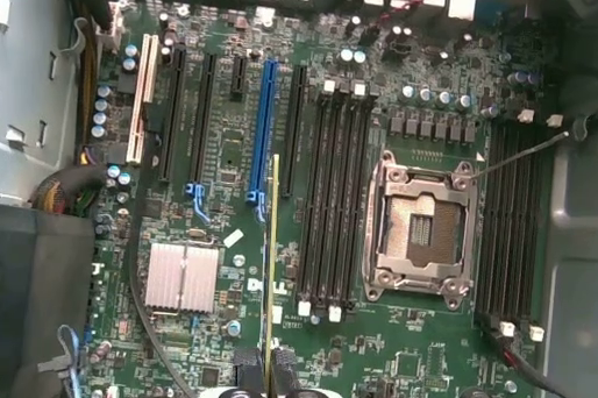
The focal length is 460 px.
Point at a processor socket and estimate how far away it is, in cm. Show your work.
Pixel: (420, 224)
Endpoints: (415, 291), (427, 170)
Size in pixels = sqrt((427 - 415)^2 + (291 - 170)^2) = 122 px
Actual size: about 8.3 cm
Distance from the camera = focal length * actual size / size in pixels = 460 * 8.3 / 122 = 31.3 cm
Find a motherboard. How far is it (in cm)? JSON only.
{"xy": [407, 253], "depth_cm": 31.0}
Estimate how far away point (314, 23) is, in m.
0.32
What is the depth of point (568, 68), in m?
0.31
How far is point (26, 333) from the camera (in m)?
0.19
